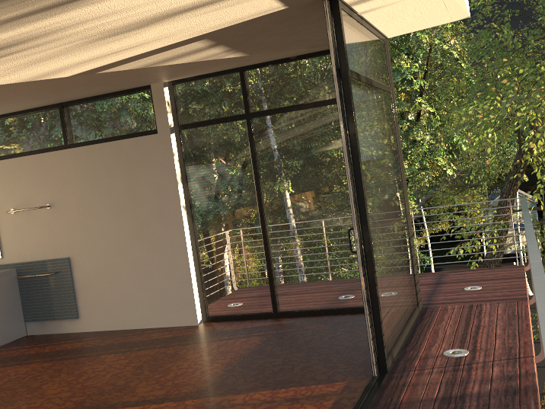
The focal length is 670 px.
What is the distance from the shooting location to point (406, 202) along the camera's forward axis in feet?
19.8

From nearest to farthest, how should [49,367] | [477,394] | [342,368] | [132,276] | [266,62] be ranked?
[477,394], [342,368], [49,367], [266,62], [132,276]

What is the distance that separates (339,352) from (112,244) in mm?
3020

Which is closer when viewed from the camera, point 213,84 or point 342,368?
point 342,368

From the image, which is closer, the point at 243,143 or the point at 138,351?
the point at 138,351

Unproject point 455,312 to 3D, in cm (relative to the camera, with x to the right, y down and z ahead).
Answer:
(159, 94, 584)

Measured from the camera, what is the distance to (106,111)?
7.06m

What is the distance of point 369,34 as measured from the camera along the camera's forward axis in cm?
529

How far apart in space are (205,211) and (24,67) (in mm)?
3073

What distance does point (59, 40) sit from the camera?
3685 mm

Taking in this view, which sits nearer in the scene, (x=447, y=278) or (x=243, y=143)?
(x=243, y=143)

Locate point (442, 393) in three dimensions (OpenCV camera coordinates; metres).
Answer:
(1.00, 1.11, 3.94)

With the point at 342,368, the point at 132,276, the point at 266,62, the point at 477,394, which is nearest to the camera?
the point at 477,394

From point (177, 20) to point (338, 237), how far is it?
304 cm

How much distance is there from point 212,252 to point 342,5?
3167mm

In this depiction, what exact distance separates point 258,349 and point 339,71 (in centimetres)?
244

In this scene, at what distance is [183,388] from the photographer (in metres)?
4.77

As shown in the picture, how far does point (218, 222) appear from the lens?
6.77 metres

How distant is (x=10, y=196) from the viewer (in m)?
7.47

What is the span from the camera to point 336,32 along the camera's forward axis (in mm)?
4372

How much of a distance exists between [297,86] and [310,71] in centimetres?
19

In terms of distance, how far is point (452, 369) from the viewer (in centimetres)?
435

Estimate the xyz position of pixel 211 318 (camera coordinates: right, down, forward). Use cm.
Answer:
(-63, 117, 689)
